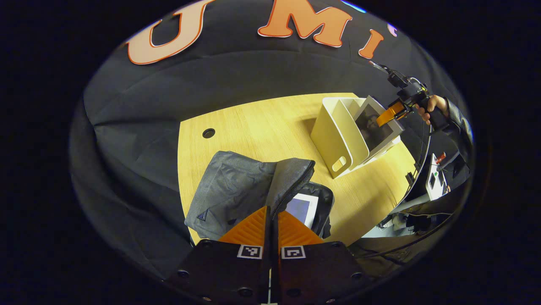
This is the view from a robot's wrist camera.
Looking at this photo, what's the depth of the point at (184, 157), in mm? 472 millimetres from the camera.
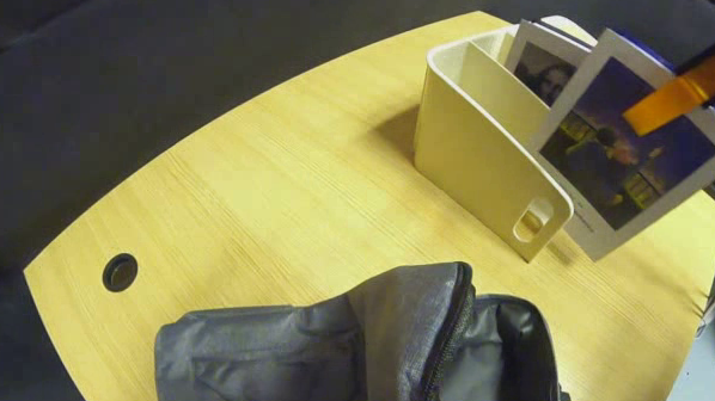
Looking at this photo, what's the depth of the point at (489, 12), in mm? 950 millimetres from the camera.
